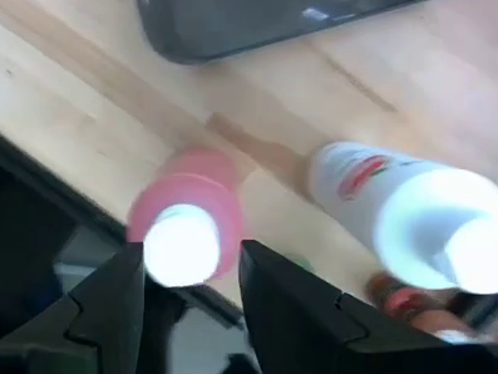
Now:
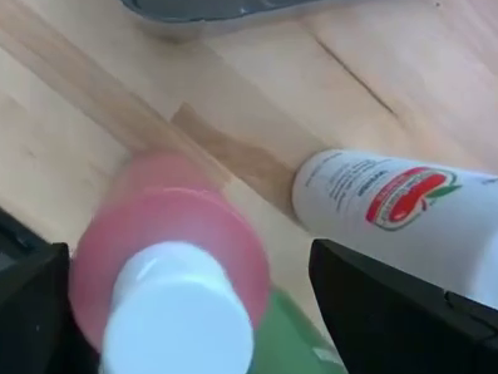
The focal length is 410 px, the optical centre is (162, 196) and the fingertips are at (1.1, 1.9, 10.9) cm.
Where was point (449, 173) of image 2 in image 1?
[389, 159]
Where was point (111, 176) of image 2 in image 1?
[160, 167]
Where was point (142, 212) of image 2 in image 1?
[167, 192]
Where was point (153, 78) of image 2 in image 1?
[191, 95]
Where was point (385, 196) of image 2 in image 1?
[349, 177]
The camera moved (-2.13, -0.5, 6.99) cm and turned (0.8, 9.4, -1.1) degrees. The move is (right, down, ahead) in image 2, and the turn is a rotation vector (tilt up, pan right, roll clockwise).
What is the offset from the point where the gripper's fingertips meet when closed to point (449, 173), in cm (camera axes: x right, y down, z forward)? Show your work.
In image 1: (389, 159)
Lens distortion: small
Without the rotation = (389, 159) rotated by (-0.8, -9.4, 1.1) degrees = (308, 171)
Shift in x = 308 - 449 = -141 px
Pixels from centre = 308 - 162 = 146 px
Depth = (focal length * move right - pixels from centre * move ahead) / shift = (410 * (-2.13) - 146 * 6.99) / (-141) = (-873.3 - 1020.54) / (-141) = -1893.84 / (-141) = 13.4 cm
Right of the camera = (x - centre x) * depth / focal length = (449 - 162) * 13.4 / 410 = 9.4 cm
Down from the camera = (y - centre y) * depth / focal length = (173 - 196) * 13.4 / 410 = -0.8 cm
Offset = (right, down, depth) - fingertips = (9.4, -0.8, 13.4) - (1.1, 1.9, 10.9) = (8.3, -2.7, 2.5) cm
If I closed now, would that point be between the fingertips? no
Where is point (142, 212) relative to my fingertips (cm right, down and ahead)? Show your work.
In image 1: (167, 192)
Lens distortion: small
Without the rotation = (167, 192) rotated by (-0.8, -9.4, 1.1) degrees = (99, 197)
Shift in x = 99 - 142 = -43 px
Pixels from centre = 99 - 162 = -63 px
Depth = (focal length * move right - pixels from centre * move ahead) / shift = (410 * (-2.13) - (-63) * 6.99) / (-43) = (-873.3 - (-440.37)) / (-43) = -432.93 / (-43) = 10.1 cm
Right of the camera = (x - centre x) * depth / focal length = (142 - 162) * 10.1 / 410 = -0.5 cm
Down from the camera = (y - centre y) * depth / focal length = (212 - 196) * 10.1 / 410 = 0.4 cm
Offset = (right, down, depth) - fingertips = (-0.5, 0.4, 10.1) - (1.1, 1.9, 10.9) = (-1.6, -1.5, -0.8) cm
If I closed now, would that point be between the fingertips? maybe
